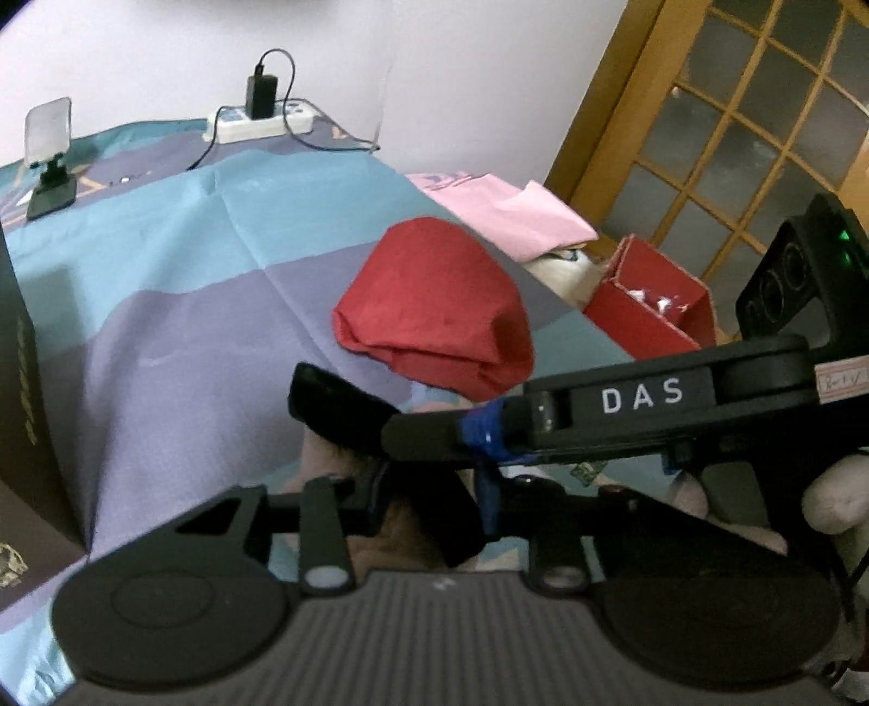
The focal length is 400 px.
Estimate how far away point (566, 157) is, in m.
1.272
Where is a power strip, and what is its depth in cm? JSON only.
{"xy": [233, 126], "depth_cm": 44.1}
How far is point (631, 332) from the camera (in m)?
0.471
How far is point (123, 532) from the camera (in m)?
0.135
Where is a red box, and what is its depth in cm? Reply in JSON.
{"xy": [659, 320], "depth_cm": 44.4}
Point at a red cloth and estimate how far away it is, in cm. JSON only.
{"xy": [429, 304], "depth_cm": 23.4}
